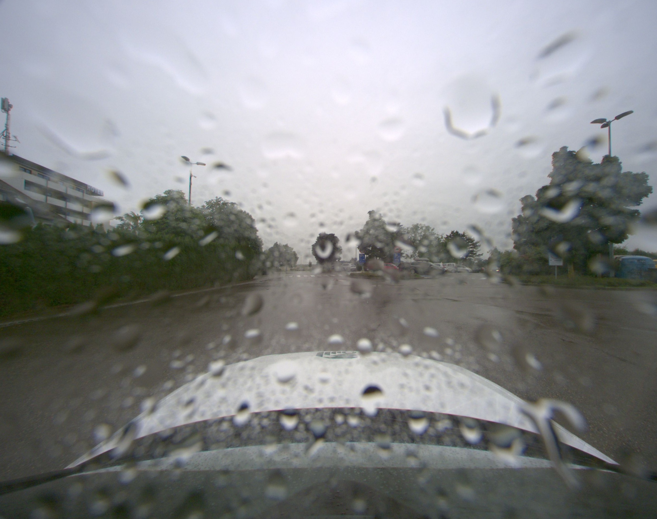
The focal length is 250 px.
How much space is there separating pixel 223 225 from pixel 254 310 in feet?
69.7

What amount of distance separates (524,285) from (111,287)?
20.1 meters

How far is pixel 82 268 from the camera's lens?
890 cm

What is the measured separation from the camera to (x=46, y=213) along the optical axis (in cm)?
3058

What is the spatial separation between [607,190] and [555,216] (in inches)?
94.2

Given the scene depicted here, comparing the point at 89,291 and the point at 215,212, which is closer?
the point at 89,291

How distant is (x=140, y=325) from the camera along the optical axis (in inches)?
432

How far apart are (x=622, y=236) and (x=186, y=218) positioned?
25752mm

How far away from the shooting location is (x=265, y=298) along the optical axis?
34.0 feet

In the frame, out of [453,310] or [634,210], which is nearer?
[453,310]

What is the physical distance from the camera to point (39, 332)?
303 inches

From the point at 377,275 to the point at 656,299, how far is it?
15.8m

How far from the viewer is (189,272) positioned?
14.3 metres

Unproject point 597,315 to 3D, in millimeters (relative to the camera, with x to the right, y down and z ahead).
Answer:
(6788, 1470, 6319)

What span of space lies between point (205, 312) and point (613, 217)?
2271cm

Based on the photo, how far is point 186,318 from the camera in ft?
45.1

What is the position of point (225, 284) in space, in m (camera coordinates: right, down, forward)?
(-7.69, 1.89, 17.58)

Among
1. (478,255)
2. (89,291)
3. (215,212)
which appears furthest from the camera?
(478,255)

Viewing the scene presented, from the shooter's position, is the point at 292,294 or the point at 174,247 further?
the point at 174,247

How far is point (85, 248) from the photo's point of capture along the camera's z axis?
9.01 metres

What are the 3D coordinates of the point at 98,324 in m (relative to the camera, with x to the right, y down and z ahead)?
(-8.95, 2.49, 9.37)

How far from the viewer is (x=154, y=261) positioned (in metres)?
12.0

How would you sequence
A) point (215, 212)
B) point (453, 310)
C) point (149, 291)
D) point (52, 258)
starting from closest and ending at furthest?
point (453, 310)
point (52, 258)
point (149, 291)
point (215, 212)
